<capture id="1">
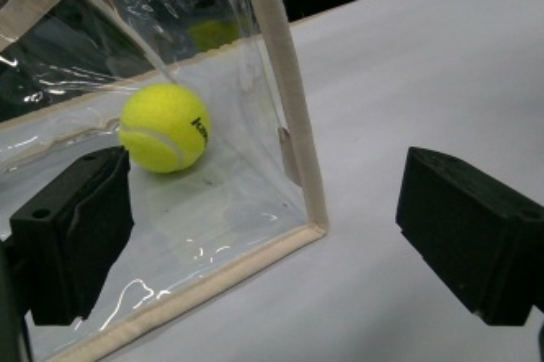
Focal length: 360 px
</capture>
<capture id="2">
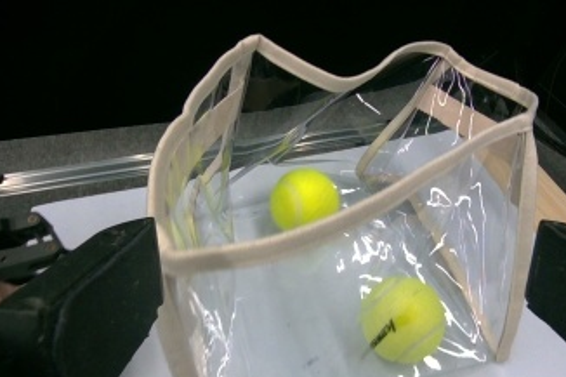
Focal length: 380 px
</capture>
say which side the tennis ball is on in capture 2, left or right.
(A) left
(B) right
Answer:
(B)
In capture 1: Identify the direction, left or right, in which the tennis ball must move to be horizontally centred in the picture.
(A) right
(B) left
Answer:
(A)
